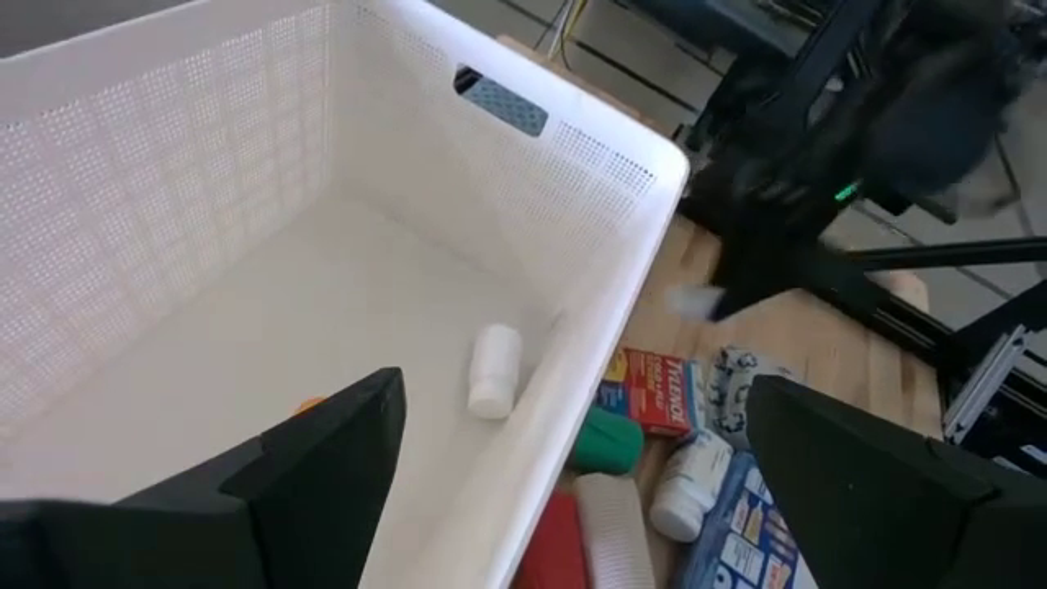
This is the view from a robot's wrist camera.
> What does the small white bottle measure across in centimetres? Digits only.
4
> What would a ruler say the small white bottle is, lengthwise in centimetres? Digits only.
8
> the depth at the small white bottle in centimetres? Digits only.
44
